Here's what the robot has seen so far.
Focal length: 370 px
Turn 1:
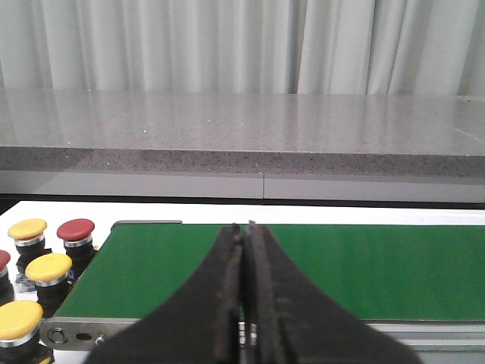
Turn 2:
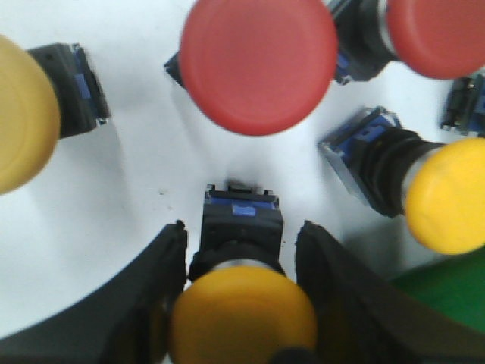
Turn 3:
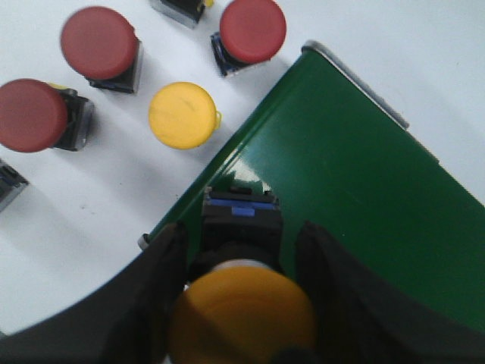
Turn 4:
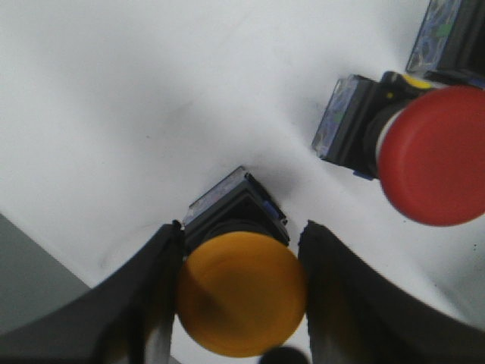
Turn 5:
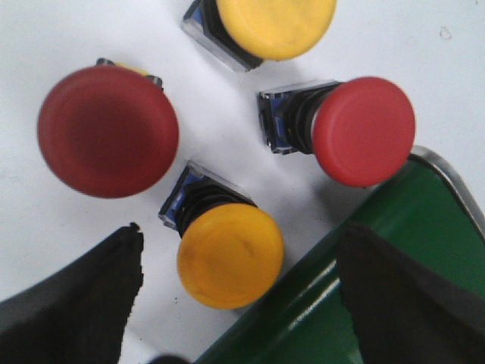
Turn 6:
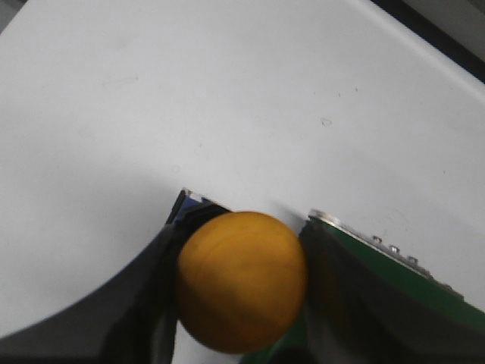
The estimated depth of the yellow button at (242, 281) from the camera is 10 cm.
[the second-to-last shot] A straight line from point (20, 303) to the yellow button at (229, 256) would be 7 cm long.
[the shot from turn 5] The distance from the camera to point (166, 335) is 21 cm.
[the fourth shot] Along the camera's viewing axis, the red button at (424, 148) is 10 cm out.
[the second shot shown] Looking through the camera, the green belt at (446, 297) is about 13 cm away.
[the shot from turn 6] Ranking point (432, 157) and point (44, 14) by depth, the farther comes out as point (432, 157).
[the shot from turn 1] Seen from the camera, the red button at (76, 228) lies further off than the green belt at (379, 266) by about 5 cm.
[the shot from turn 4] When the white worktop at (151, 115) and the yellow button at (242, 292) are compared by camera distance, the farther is the white worktop.
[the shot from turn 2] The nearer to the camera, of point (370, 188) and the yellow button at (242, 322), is the yellow button at (242, 322).
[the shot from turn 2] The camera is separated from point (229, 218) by 13 cm.
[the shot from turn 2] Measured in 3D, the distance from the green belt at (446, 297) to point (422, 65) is 8 cm.
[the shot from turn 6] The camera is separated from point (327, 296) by 10 cm.
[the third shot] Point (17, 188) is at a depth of 25 cm.
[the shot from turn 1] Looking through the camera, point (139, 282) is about 32 cm away.
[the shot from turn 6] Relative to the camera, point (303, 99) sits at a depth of 30 cm.
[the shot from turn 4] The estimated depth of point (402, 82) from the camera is 13 cm.
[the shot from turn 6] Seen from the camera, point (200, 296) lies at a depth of 10 cm.
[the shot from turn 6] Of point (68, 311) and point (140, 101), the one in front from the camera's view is point (68, 311).
